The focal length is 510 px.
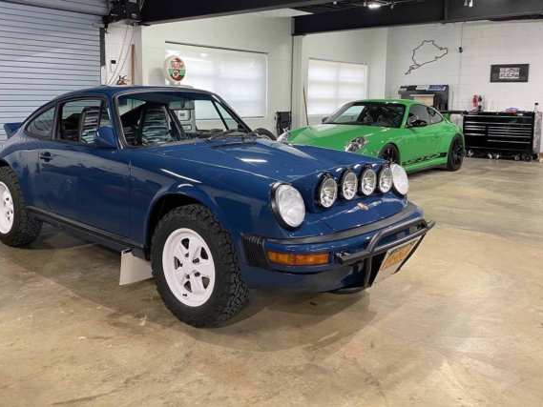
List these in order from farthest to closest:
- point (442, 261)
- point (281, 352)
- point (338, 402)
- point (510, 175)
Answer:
point (510, 175)
point (442, 261)
point (281, 352)
point (338, 402)

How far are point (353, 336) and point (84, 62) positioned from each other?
5649mm

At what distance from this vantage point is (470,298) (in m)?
3.19

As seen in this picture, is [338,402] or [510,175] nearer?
[338,402]

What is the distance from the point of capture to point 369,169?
9.11 ft

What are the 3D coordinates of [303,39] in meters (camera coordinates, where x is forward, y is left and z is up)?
(10.93, -0.69, 3.49)

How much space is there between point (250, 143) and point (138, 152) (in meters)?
0.69

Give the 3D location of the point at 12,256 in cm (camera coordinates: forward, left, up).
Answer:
(386, 197, -41)

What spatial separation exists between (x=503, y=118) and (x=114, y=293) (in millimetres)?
9668

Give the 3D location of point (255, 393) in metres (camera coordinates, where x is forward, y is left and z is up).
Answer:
(2.12, 0.07, -0.78)

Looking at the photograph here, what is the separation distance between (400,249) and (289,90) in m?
8.65

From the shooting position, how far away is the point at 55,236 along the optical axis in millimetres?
4460

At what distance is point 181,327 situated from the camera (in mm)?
2716

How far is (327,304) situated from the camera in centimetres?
305

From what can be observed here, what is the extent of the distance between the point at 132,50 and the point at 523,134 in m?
7.78

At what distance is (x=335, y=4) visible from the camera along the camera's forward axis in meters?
10.7

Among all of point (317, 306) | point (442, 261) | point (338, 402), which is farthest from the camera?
point (442, 261)

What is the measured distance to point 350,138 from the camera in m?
6.75

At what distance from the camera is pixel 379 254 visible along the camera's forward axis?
2.48 m

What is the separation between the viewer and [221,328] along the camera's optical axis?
107 inches

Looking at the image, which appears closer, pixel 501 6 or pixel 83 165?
pixel 83 165

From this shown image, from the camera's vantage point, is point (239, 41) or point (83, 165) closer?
point (83, 165)

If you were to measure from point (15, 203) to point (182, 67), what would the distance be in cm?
452
